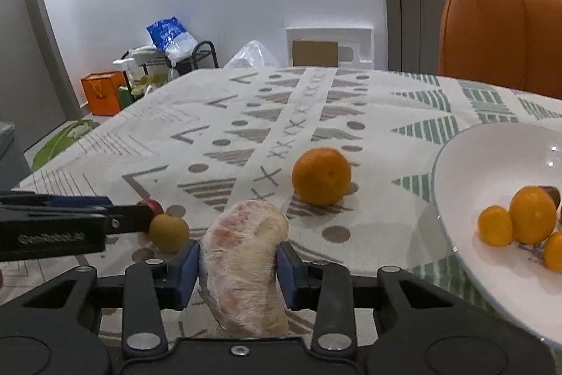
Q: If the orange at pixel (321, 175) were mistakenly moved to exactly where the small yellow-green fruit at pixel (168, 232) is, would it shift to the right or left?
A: left
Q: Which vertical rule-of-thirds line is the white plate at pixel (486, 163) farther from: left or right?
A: left
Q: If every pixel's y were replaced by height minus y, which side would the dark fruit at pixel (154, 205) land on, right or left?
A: left
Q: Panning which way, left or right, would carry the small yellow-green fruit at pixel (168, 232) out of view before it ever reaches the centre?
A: right
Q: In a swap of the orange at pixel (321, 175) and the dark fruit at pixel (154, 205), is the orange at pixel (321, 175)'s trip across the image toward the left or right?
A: left
